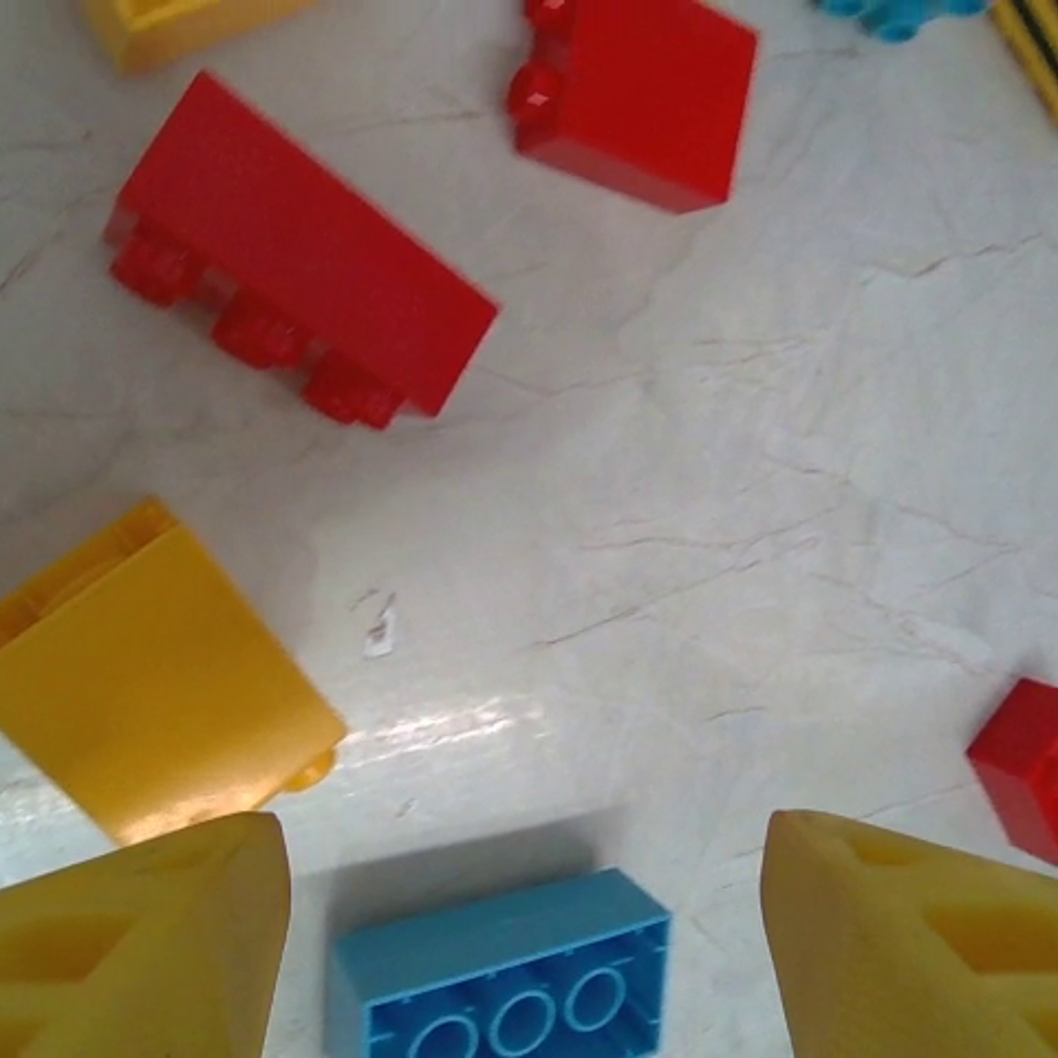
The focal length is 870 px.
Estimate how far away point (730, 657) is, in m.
0.20
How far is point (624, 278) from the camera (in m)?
0.17
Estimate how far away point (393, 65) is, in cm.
14.2
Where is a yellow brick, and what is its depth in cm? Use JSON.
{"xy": [144, 695], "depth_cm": 10.8}
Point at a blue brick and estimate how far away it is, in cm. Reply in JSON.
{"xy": [497, 970], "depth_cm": 15.2}
